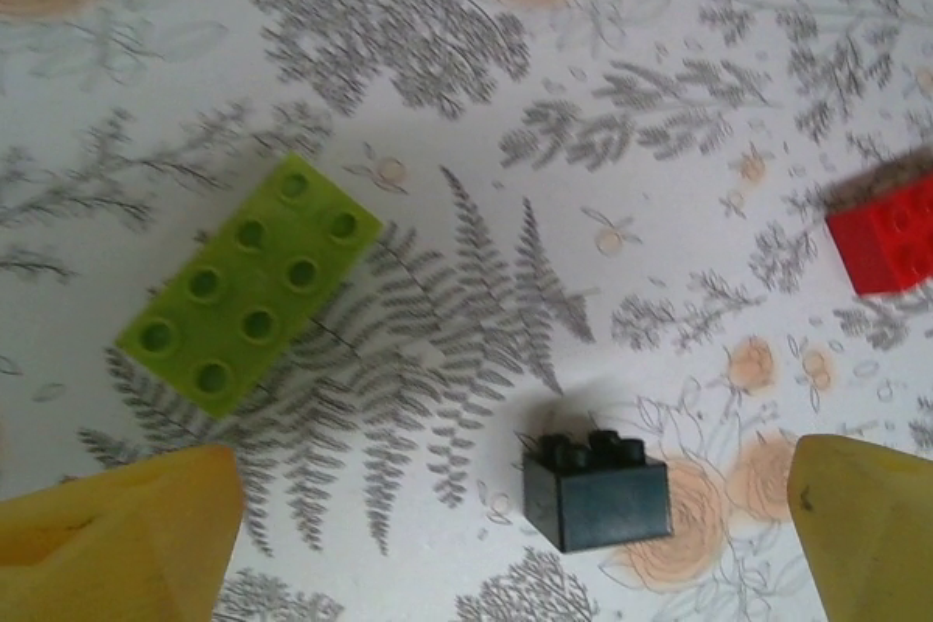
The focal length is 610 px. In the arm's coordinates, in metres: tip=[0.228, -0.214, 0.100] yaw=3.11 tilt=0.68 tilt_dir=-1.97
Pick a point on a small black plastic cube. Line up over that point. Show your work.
Small black plastic cube: at (594, 487)
Where the gripper would land: (428, 419)
Error right in the image ~ 0.039 m
Error up in the image ~ -0.016 m
Image right, in the arm's axes = (cos(yaw), sin(yaw)) = (cos(3.11), sin(3.11)) = (-1.000, 0.032)
Image up, in the arm's axes = (-sin(yaw), cos(yaw)) = (-0.032, -1.000)
Move = error right * image right + error up * image up = 0.039 * (-1.000, 0.032) + (-0.016) * (-0.032, -1.000) = (-0.038, 0.017) m
Goal = tip + move = (0.228, -0.214) + (-0.038, 0.017) = (0.190, -0.197) m
Length of the move = sqrt((-0.038)**2 + 0.017**2) = 0.042 m
Lined up to begin with (within 0.02 m)? 0.042 >= 0.02, so no
